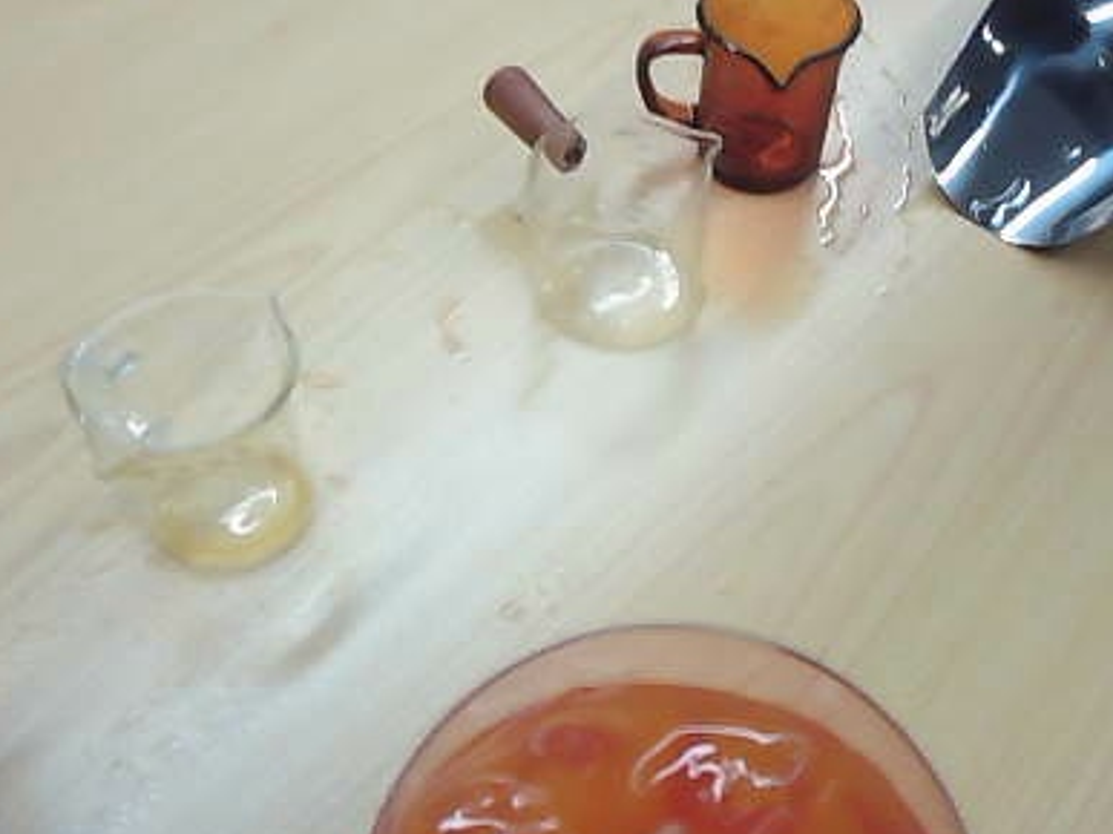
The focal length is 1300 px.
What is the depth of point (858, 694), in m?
0.363
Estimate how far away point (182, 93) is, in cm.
52.1
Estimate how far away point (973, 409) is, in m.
0.436
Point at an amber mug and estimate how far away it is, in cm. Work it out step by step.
Location: (777, 27)
Edge pixels: (644, 42), (831, 99)
Span in the image = √((831 - 644)² + (99 - 42)²) = 195 px
Physical span ≈ 7.1 cm
Distance from the camera = focal length × physical span / span in the image = 1300 × 7.1 / 195 = 47.3 cm
